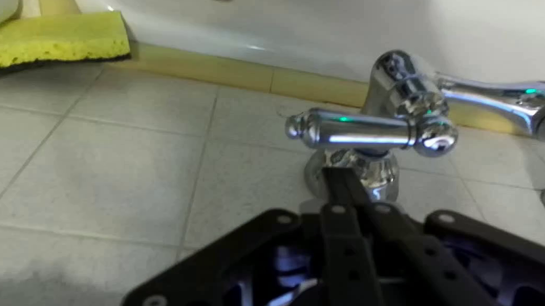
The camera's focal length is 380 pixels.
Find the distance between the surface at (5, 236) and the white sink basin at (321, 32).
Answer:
The distance of the surface at (5, 236) from the white sink basin at (321, 32) is about 34 cm.
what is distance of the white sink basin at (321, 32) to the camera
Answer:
In this image, the depth of the white sink basin at (321, 32) is roughly 42 cm.
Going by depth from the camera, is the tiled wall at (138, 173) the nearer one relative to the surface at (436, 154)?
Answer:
No
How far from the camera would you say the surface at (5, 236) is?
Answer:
The surface at (5, 236) has a depth from the camera of 20 cm.
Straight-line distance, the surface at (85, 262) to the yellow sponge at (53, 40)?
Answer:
The segment joining the surface at (85, 262) and the yellow sponge at (53, 40) has a length of 19 cm.
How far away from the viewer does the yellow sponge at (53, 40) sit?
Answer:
In camera coordinates, the yellow sponge at (53, 40) has a depth of 30 cm.
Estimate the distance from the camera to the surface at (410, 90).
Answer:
The camera depth at the surface at (410, 90) is 21 cm.
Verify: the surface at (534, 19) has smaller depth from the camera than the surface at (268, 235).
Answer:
No
